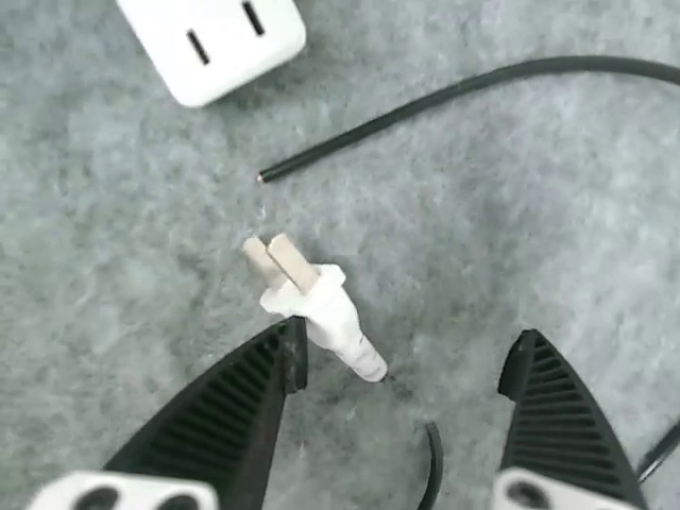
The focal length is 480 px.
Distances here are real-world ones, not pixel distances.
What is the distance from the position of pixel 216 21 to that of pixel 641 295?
160 mm

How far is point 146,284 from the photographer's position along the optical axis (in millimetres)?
124

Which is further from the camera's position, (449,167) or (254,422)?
(449,167)

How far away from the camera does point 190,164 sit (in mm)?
119

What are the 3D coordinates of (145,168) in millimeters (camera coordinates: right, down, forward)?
(-50, -21, 117)

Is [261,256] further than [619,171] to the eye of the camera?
No

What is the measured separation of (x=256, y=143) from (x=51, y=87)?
0.152ft

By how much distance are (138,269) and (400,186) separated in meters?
0.07

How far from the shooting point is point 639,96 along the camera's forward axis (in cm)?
14.5

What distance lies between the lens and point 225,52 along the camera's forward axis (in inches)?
3.78

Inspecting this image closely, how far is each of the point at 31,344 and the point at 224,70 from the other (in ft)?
0.28

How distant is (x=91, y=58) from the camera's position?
10.7 centimetres

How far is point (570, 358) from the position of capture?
0.554 ft

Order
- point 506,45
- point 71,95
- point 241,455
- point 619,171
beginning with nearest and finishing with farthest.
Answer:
point 241,455
point 71,95
point 506,45
point 619,171

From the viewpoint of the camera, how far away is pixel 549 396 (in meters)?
0.10

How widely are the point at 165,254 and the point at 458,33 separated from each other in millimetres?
95

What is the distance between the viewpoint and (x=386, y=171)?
0.13 meters

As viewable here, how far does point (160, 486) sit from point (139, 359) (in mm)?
65

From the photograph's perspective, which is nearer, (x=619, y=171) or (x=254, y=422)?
(x=254, y=422)

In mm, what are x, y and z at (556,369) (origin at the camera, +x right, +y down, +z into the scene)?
(46, 25, 107)

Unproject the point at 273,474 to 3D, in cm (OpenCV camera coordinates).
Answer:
(-2.4, 6.9, 15.1)

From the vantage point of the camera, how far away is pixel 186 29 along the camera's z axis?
93 mm

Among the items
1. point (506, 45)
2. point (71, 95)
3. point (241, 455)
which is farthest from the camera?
point (506, 45)
